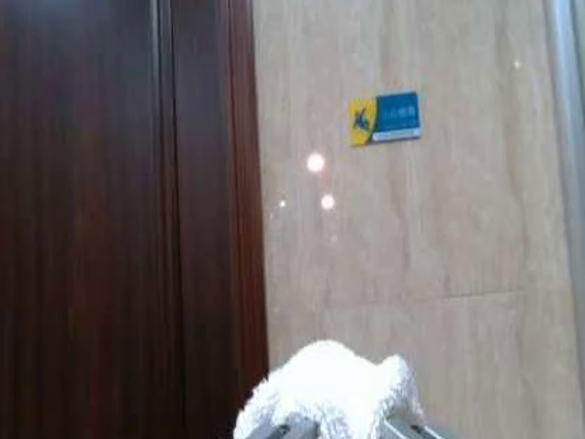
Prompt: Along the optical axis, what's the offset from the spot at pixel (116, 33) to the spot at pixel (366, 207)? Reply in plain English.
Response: Depth difference is -22.7 centimetres.

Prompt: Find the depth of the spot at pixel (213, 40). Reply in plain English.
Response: It's roughly 97.4 centimetres from the lens.

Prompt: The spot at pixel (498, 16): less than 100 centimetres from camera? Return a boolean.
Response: true

